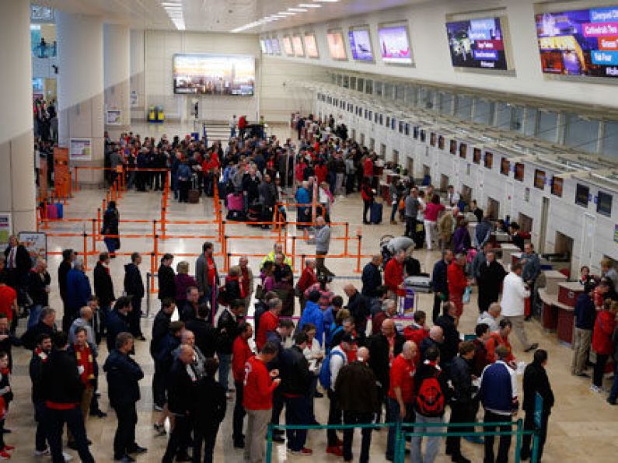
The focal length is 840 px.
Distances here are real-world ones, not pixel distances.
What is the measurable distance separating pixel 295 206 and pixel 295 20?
27.2 feet

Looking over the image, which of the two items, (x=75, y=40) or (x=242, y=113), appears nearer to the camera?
(x=75, y=40)

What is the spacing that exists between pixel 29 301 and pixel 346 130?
26.8 meters

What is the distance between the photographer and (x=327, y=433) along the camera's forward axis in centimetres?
984

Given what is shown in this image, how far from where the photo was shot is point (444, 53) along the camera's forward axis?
17.4m

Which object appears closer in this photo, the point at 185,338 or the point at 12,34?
the point at 185,338

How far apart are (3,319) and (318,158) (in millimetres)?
19406

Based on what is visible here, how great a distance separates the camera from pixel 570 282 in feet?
47.7

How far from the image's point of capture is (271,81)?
54875 millimetres

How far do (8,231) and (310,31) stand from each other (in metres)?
19.9

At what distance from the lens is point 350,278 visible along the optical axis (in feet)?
57.9

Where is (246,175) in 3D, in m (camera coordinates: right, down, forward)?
(-1.70, -1.52, 22.70)

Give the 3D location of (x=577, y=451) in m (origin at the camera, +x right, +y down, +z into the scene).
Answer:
(3.23, 2.66, 10.12)

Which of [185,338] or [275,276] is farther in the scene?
[275,276]

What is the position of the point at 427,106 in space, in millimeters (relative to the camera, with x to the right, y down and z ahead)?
(3996, -4220, 28422)

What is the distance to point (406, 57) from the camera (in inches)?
792

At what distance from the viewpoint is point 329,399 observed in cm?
1126

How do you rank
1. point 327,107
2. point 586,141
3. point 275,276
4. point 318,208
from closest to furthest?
point 275,276 < point 586,141 < point 318,208 < point 327,107

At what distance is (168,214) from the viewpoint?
79.1ft

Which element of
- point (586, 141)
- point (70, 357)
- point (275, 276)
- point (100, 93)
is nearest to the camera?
point (70, 357)

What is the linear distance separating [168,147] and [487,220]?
48.1 ft

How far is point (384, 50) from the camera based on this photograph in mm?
22094

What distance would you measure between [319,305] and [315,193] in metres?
12.1
